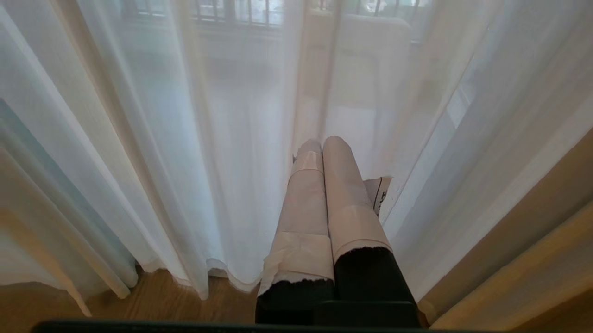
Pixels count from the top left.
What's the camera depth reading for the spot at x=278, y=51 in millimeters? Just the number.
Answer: 502
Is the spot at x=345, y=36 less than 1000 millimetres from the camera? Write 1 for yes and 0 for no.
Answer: 1
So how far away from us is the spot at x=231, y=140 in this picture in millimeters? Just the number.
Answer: 636
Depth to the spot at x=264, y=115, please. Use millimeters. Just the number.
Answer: 589
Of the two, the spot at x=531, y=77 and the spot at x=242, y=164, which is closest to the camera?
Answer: spot at x=531, y=77
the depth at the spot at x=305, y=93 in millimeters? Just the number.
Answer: 552
